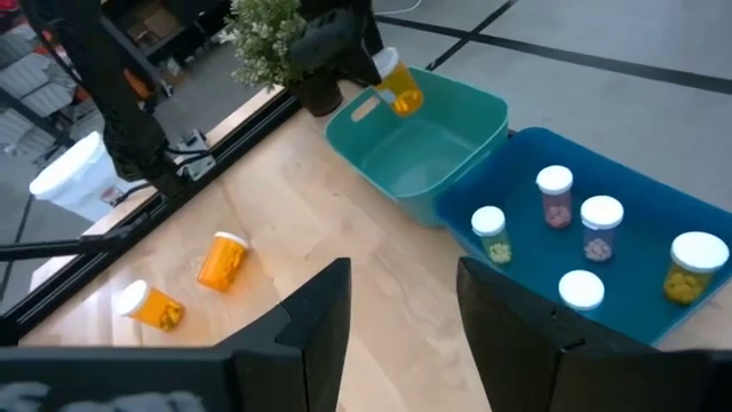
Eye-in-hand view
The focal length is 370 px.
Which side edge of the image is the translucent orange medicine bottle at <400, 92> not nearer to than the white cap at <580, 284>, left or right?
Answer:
Right.
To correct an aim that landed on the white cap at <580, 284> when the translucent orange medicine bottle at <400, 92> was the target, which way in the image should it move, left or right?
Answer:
Left.
